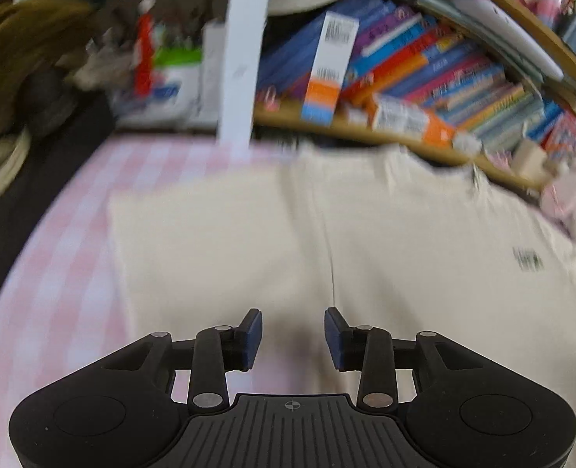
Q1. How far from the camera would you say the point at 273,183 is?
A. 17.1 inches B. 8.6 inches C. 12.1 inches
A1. C

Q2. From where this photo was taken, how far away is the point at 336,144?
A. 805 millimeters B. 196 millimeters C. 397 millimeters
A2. C

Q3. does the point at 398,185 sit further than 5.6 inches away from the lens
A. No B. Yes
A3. B

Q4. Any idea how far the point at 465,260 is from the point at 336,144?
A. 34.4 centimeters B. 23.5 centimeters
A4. B

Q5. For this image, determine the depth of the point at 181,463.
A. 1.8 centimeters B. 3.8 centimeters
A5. B

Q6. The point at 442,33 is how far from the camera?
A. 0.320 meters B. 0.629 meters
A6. A

